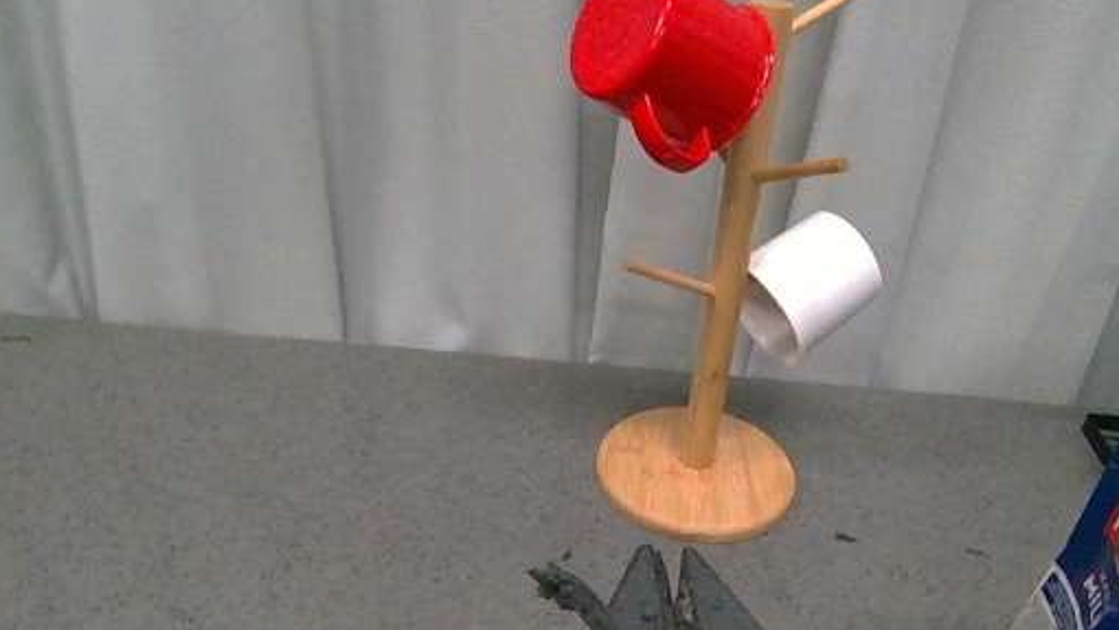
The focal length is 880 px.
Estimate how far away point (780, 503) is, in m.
0.550
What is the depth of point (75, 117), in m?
0.622
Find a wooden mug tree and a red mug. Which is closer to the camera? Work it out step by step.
Wooden mug tree: pixel (690, 470), depth ≈ 57.1 cm
Red mug: pixel (679, 58), depth ≈ 38.3 cm
Depths: 38.3 < 57.1
Closer: red mug
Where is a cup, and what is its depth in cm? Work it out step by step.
Position in the image: (817, 273)
Endpoints: (769, 241), (839, 326)
Span in the image = √((839 − 769)² + (326 − 241)²) = 110 px
Actual span ≈ 6.4 cm
Depth = focal length × actual span / span in the image = 880 × 6.4 / 110 = 51.2 cm
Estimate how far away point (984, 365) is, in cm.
68.4
